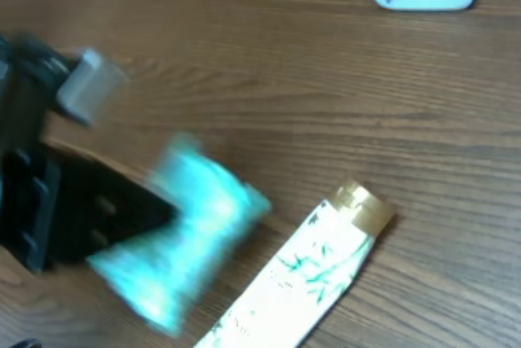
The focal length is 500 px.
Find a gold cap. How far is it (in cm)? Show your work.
Location: (370, 212)
Edges: (336, 190), (385, 224)
Span in the image = √((385 - 336)² + (224 - 190)²) = 60 px
True span ≈ 4.5 cm
Depth = focal length · true span / span in the image = 500 · 4.5 / 60 = 37.5 cm
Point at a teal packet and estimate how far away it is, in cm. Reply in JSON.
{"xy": [160, 266], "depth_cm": 37.9}
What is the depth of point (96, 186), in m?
0.300
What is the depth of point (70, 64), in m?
0.300
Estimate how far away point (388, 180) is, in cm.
40.8
